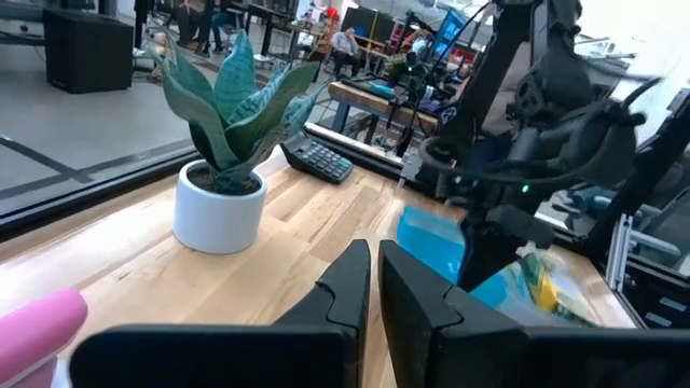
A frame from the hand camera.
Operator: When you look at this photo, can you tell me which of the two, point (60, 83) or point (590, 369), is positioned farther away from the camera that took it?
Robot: point (60, 83)
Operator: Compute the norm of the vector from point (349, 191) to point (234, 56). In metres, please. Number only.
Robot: 0.328
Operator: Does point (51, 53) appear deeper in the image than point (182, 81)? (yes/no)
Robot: yes
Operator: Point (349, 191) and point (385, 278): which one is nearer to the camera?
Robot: point (385, 278)
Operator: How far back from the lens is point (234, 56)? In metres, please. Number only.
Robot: 0.408
